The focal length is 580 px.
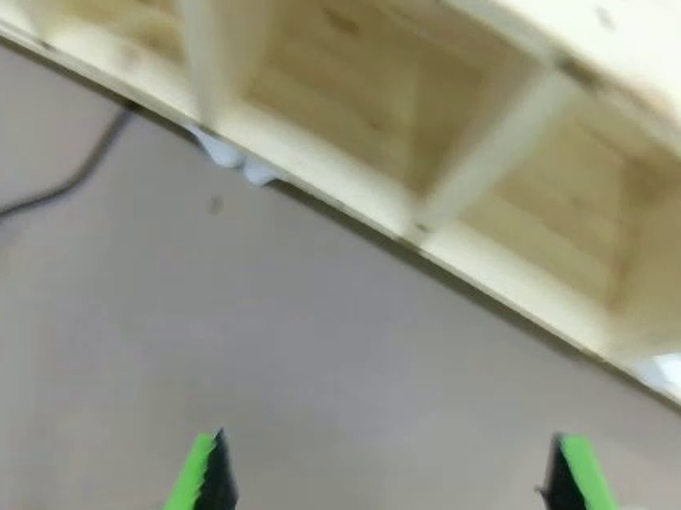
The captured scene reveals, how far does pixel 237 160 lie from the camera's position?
0.524m

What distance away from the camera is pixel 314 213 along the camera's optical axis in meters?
0.528

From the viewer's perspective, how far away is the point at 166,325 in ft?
1.583

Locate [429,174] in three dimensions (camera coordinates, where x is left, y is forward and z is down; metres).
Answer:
(-0.073, 0.475, -0.067)

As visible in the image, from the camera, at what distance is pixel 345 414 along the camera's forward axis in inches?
19.19

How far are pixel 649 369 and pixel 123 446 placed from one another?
46.6cm

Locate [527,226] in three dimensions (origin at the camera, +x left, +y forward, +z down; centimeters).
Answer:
(-15.9, 47.8, -2.6)

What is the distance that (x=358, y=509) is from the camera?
469 mm

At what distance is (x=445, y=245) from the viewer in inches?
18.13

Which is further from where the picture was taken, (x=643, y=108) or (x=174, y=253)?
(x=174, y=253)

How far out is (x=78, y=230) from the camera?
490 mm

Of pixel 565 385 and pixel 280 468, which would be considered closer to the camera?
pixel 280 468

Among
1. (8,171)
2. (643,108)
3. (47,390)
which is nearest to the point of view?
(643,108)

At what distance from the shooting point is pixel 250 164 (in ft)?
1.683

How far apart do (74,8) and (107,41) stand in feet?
0.170

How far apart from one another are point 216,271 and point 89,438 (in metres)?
0.184

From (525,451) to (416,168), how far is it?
27.9 centimetres

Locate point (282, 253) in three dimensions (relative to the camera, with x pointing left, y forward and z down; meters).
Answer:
(0.051, 0.514, -0.002)

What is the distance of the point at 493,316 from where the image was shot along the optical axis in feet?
1.737

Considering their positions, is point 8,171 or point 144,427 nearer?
point 144,427

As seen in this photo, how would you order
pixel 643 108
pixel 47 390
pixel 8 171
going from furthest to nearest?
pixel 8 171
pixel 47 390
pixel 643 108

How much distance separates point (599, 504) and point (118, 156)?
50.8 cm

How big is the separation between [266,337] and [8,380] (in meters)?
0.237
